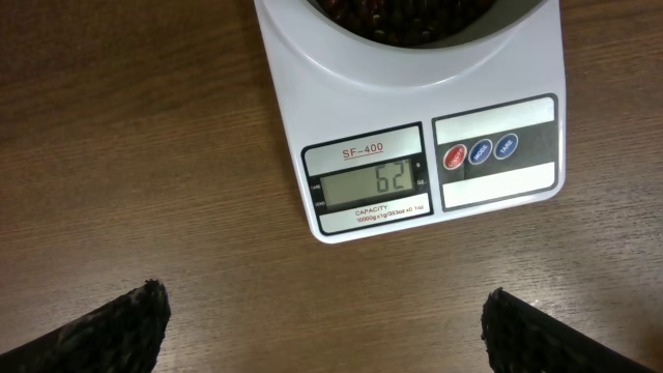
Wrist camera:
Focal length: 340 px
(1) Need depth of the spot at [508, 187] from the camera. [cm] A rough figure will do. Leave out the unit.
Solution: 19
(2) Find the distance between the spot at [231, 50] and the camera. [cm] A rough figure will do. Leave out the unit.
Solution: 20
(3) Could you check if the spot at [527, 247] is closer to the camera than 10 centimetres? Yes or no?
Solution: No.
